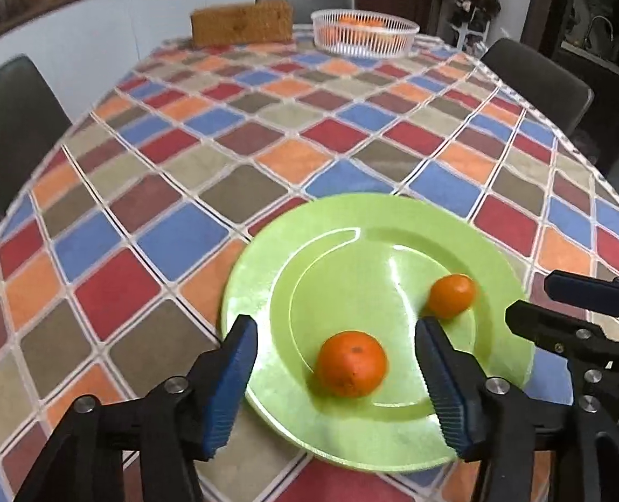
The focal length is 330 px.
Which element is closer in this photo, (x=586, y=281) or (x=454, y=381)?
(x=454, y=381)

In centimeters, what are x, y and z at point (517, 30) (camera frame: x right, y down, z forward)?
(114.1, -123.7, 127.2)

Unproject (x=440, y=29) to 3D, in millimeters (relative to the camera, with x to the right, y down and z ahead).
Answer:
(841, -1471, 1709)

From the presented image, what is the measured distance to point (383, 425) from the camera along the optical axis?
0.17 metres

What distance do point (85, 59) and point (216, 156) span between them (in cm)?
125.5

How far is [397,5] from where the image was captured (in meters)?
1.76

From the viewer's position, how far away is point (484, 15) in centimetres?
139.5

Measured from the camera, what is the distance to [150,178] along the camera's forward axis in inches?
13.06

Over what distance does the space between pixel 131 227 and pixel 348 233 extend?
0.662 feet

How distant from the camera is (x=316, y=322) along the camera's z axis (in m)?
0.22

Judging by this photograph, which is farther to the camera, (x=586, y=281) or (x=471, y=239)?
(x=471, y=239)

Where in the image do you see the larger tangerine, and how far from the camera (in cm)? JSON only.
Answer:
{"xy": [352, 363], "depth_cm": 16.9}

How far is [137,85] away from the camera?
0.54 meters

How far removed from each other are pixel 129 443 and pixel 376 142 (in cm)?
38.4

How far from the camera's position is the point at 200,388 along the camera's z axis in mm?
83

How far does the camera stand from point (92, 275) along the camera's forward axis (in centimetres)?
24.5

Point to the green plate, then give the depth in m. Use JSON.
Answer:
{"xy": [335, 249], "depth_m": 0.260}

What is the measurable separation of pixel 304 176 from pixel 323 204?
0.07 metres

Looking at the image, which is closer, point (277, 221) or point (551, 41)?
point (277, 221)
